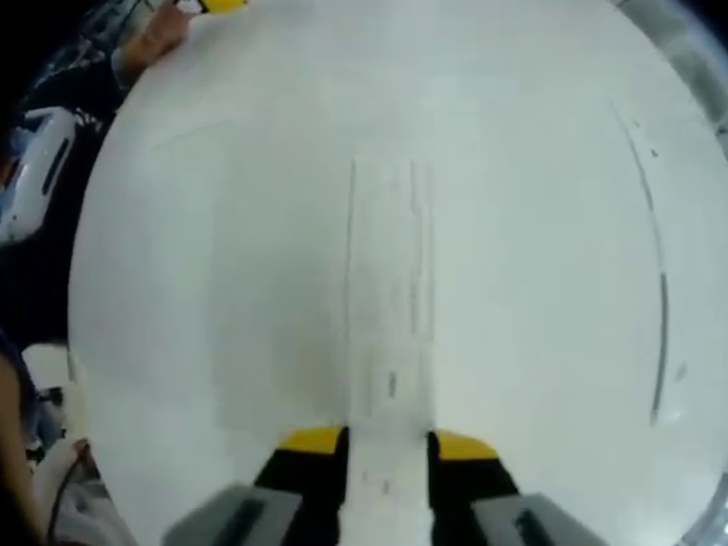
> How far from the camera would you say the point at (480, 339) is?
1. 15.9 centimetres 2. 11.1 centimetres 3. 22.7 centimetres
2.
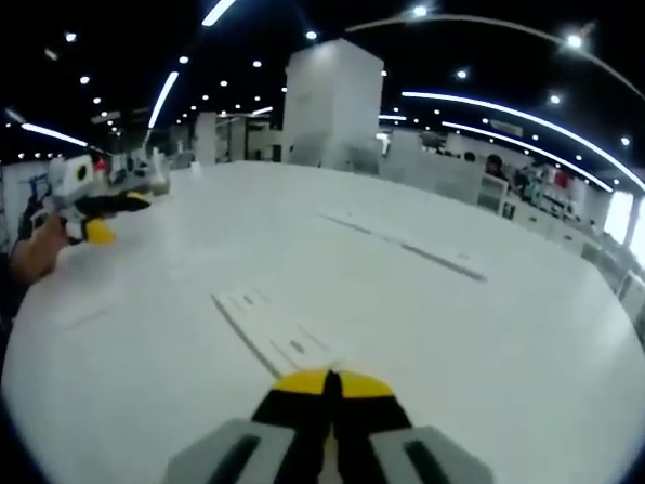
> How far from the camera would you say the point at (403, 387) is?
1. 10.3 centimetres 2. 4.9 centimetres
1.
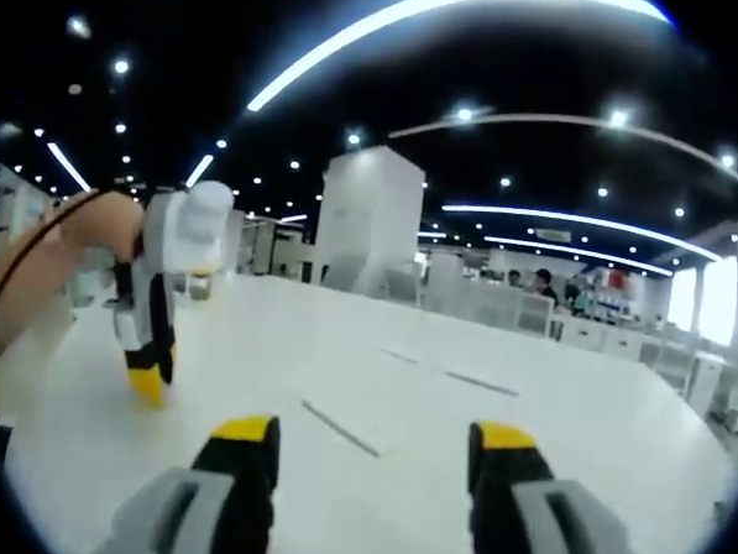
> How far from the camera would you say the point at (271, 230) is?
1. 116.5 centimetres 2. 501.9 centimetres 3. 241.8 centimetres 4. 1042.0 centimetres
2.
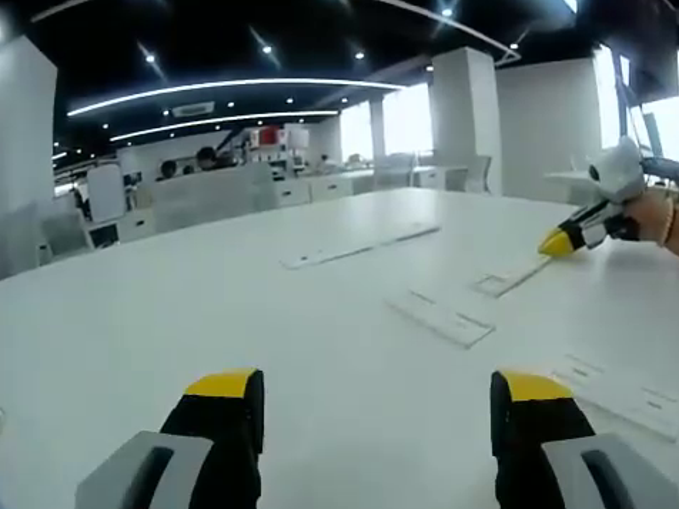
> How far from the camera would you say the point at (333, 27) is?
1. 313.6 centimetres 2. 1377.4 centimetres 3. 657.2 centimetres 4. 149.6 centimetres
1.
